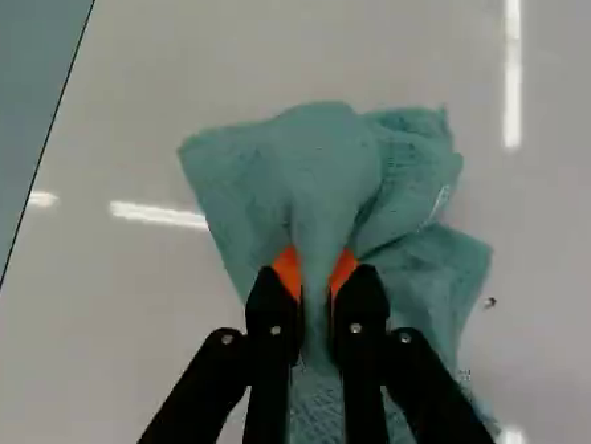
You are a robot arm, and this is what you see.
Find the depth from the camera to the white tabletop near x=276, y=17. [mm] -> 256 mm.
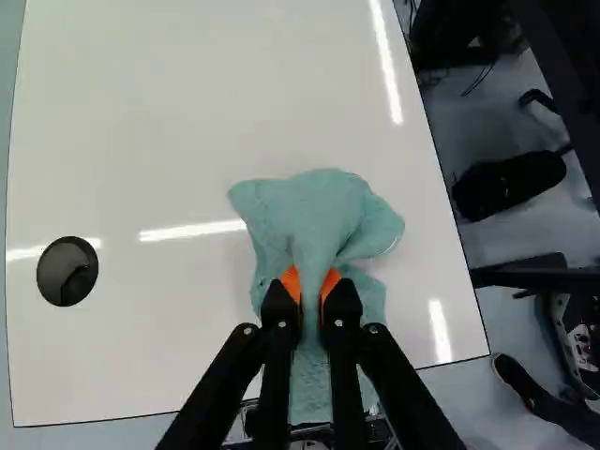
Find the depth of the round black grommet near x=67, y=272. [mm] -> 280 mm.
